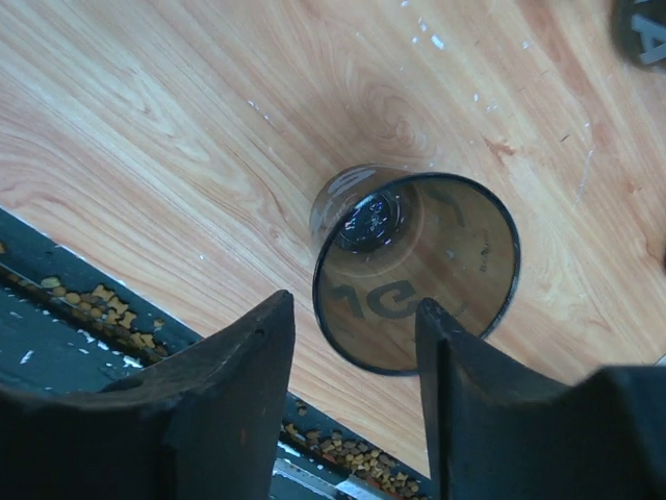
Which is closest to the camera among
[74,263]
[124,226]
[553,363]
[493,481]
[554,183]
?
[493,481]

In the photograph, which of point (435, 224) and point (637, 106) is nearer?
point (435, 224)

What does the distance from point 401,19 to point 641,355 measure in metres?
0.34

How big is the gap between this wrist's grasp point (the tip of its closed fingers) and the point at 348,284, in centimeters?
8.1

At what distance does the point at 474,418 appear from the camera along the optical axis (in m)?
0.06

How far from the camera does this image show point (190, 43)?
21.4cm

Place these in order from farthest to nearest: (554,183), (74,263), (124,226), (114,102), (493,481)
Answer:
(554,183)
(74,263)
(124,226)
(114,102)
(493,481)

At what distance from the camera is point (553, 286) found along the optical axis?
311mm

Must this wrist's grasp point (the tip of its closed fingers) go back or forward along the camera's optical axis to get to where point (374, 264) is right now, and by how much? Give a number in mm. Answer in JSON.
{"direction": "forward", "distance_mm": 104}

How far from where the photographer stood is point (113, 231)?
0.24m

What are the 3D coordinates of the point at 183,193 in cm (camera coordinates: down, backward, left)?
(-2.9, -23.8, 7.6)

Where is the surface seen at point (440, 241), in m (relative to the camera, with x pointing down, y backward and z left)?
(-0.005, -0.226, -0.056)

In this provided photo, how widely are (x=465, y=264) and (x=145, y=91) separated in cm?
17.2

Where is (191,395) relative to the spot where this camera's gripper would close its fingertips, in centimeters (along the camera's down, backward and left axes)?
(0.5, 7.8, 2.9)

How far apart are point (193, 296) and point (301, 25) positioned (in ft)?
0.51

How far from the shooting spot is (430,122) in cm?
25.0

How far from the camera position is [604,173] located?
0.29 meters

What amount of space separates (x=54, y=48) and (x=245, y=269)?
0.441 ft

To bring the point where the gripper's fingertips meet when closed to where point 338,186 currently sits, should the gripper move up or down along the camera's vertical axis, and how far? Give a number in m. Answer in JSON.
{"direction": "up", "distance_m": 0.048}

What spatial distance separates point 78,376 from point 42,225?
8.9 centimetres

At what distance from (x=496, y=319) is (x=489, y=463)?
5.58 inches

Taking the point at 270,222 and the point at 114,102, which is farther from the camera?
the point at 270,222

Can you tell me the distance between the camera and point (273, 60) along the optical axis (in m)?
0.22

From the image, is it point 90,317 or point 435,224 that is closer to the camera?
point 435,224

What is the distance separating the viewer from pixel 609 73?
10.26 inches

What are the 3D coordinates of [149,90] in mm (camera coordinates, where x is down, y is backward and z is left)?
(-76, -218, 86)

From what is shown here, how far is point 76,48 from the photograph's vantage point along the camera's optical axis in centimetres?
20.6
